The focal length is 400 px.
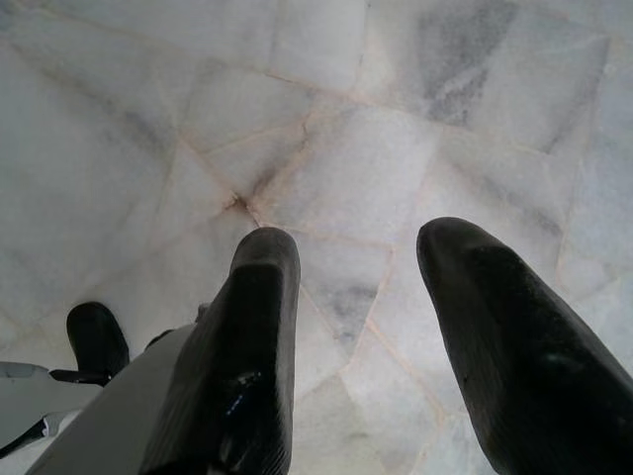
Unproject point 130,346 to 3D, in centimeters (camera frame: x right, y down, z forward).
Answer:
(-29.4, 17.7, 63.4)

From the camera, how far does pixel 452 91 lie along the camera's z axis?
0.70 meters

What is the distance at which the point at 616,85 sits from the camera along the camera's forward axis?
72.4 cm

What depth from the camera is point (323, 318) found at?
2.175 feet

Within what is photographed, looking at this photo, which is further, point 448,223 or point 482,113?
point 482,113

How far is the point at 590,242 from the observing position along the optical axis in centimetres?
71.1

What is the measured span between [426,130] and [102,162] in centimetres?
54.2

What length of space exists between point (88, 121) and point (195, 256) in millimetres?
279

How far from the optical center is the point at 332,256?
2.181 ft

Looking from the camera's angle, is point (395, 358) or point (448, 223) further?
point (395, 358)

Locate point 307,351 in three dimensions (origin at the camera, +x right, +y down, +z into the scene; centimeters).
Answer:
(-1.3, 19.3, 66.3)

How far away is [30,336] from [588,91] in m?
1.04

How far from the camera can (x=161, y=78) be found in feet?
2.14

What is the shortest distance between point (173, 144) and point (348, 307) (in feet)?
1.29

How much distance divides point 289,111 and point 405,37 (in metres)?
0.25

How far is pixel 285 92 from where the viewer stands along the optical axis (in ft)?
2.19

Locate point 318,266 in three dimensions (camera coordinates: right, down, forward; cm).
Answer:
(0.7, 5.2, 66.3)

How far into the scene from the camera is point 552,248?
2.313ft

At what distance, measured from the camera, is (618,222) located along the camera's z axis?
0.72 metres

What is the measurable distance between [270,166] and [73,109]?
12.95 inches
